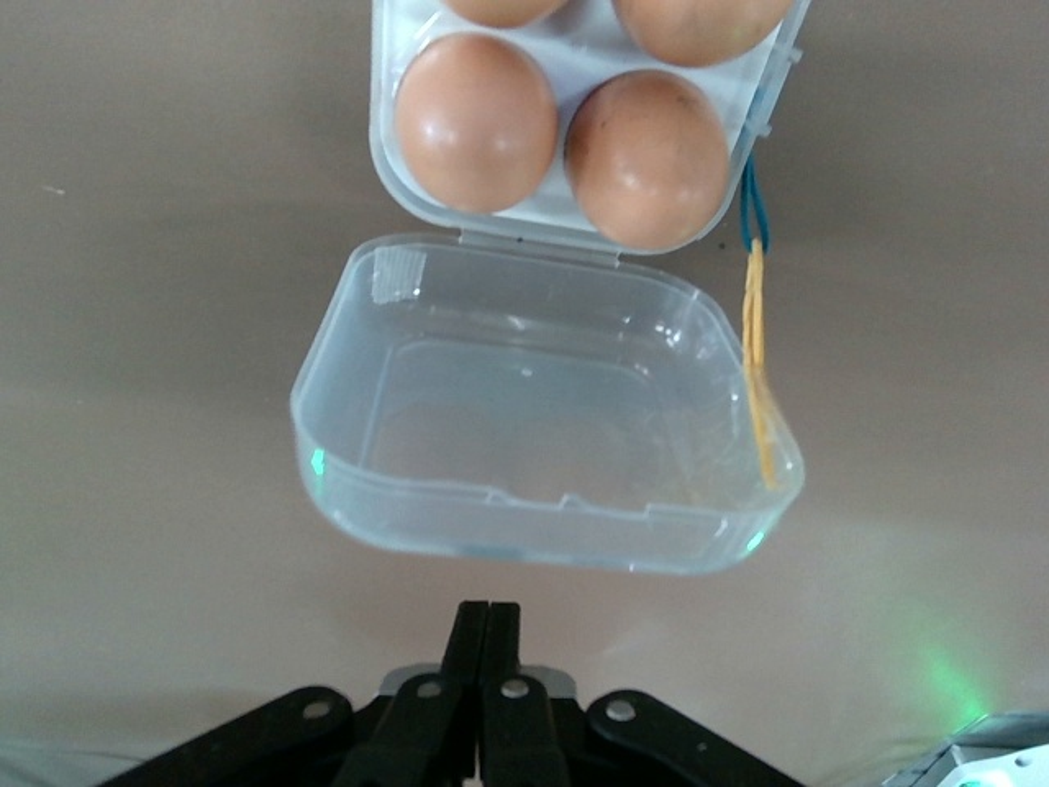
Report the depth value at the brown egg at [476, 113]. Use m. approx. 0.145 meters
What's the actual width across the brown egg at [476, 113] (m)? approx. 0.039 meters
